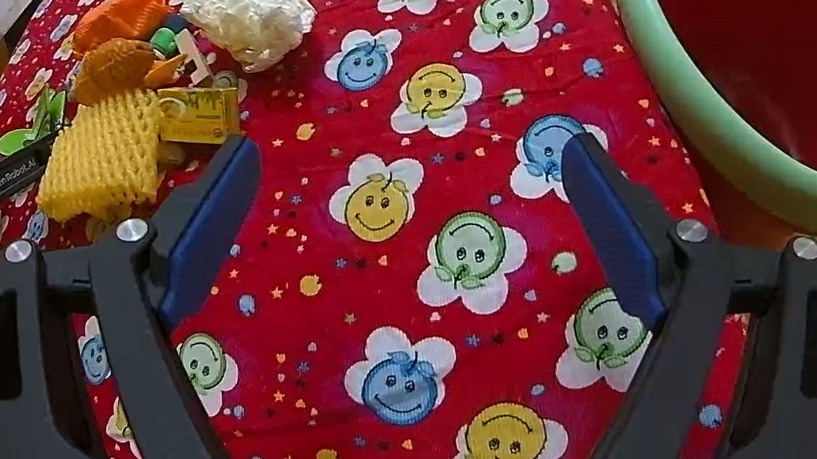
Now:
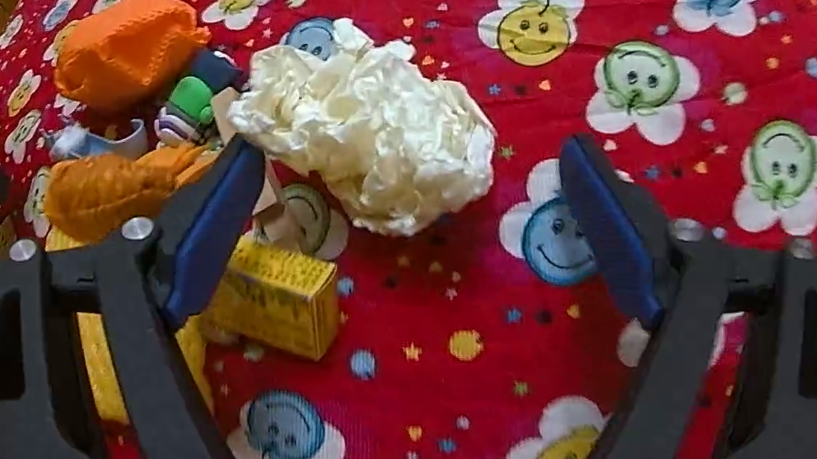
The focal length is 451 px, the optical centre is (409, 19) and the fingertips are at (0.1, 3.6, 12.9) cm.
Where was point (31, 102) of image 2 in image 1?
[45, 86]
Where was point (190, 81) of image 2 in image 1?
[162, 30]
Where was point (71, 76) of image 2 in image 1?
[84, 41]
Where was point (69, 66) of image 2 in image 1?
[83, 35]
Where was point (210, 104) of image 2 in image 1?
[174, 39]
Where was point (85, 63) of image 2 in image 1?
[94, 29]
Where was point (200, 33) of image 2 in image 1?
[168, 7]
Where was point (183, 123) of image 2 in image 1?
[158, 53]
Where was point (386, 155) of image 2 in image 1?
[254, 19]
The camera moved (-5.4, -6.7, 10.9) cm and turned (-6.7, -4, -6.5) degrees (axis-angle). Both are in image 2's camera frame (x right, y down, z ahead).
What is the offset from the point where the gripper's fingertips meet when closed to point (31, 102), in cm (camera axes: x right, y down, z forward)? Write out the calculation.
In image 1: (45, 86)
Lens distortion: too large to triangulate
Depth by eye: about 21.4 cm
Right of the camera: about -24.9 cm
Down from the camera: about 5.4 cm
Offset = (right, down, depth) - fingertips = (-24.9, 5.4, 21.4) - (0.1, 3.6, 12.9) = (-25.0, 1.8, 8.5) cm
Is that point where the fingertips would close? no
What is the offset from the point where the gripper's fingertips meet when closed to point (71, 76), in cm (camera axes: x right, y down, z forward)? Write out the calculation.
In image 1: (84, 41)
Lens distortion: too large to triangulate
Depth by eye: about 16.3 cm
Right of the camera: about -15.5 cm
Down from the camera: about 2.6 cm
Offset = (right, down, depth) - fingertips = (-15.5, 2.6, 16.3) - (0.1, 3.6, 12.9) = (-15.6, -1.0, 3.4) cm
Is that point where the fingertips would close? no
